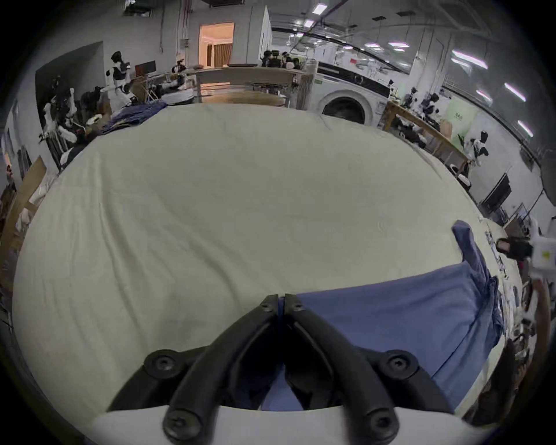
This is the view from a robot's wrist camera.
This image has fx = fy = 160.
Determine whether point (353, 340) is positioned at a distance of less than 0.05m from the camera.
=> No
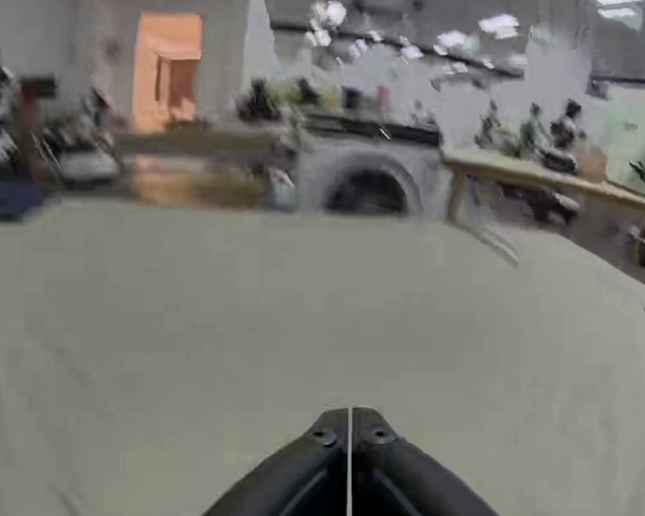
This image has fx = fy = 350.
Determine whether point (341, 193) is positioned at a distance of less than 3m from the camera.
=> Yes
